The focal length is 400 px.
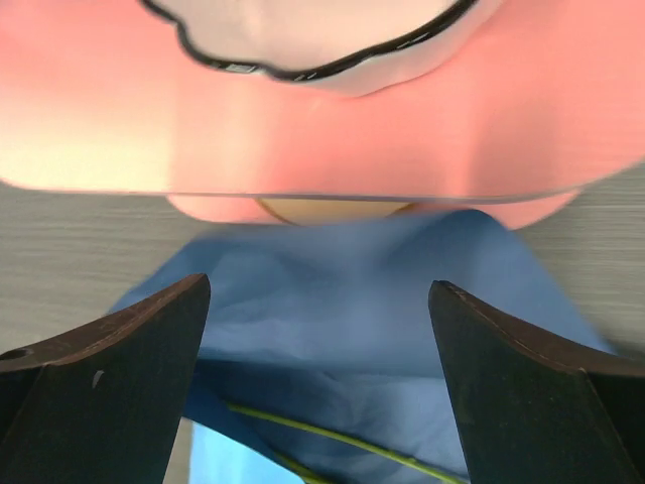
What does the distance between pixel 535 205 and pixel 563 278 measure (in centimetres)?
6.3

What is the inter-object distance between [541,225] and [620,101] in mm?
195

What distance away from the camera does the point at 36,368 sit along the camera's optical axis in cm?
6.2

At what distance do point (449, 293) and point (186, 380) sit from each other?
9.1cm

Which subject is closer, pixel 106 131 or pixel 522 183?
pixel 522 183

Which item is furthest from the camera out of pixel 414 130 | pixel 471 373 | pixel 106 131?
pixel 106 131

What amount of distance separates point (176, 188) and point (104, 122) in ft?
0.182

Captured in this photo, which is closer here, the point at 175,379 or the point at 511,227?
the point at 175,379

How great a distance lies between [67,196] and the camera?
471 millimetres

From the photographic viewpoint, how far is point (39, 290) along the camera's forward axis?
47.9cm

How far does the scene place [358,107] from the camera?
0.477 ft

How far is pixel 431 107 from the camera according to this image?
0.137 meters

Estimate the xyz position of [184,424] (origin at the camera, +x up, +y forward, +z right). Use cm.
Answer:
(-18.5, 39.8, -14.1)

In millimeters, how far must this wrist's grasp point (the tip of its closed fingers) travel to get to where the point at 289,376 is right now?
237

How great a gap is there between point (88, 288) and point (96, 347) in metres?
0.435

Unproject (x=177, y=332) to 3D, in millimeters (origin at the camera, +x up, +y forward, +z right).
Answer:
(-28, 120, -45)

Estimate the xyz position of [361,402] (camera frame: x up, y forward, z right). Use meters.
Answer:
(-0.138, 0.336, 0.032)

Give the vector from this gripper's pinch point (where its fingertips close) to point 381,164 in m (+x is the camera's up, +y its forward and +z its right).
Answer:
(0.046, -0.006, 0.024)

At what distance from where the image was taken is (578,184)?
0.122 m

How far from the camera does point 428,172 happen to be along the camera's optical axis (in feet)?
0.451

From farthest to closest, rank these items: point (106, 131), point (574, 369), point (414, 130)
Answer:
1. point (106, 131)
2. point (414, 130)
3. point (574, 369)

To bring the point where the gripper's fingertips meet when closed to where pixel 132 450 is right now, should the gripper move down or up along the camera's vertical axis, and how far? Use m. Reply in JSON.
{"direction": "down", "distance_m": 0.032}

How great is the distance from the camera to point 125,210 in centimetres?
43.7

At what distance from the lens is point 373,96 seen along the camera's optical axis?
0.143 m

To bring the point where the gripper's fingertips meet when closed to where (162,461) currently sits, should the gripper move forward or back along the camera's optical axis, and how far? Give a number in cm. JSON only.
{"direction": "back", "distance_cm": 3.9}

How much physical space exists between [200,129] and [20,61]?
129mm

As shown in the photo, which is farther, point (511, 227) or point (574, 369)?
point (511, 227)
